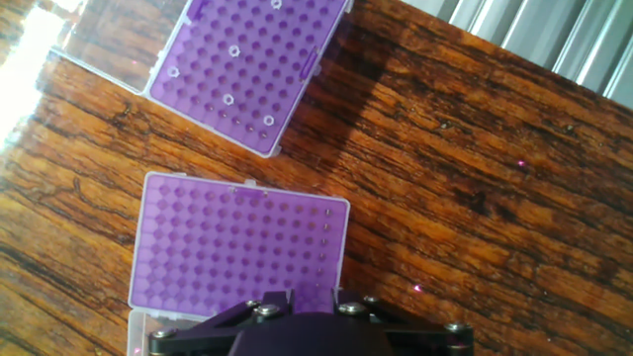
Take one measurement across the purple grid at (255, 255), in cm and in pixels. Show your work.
Real size ≈ 12.2 cm
Endpoints: (140, 239), (339, 267)
Size in pixels = √((339 − 140)² + (267 − 239)²) = 201 px
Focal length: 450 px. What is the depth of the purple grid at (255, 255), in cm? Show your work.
Distance from the camera = focal length × real size ÷ size in pixels = 450 × 12.2 ÷ 201 = 27.3 cm
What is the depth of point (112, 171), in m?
0.311
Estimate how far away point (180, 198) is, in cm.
27.1
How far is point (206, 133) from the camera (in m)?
0.310
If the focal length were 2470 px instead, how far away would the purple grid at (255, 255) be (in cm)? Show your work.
Distance from the camera = focal length × real size ÷ size in pixels = 2470 × 12.2 ÷ 201 = 149.9 cm
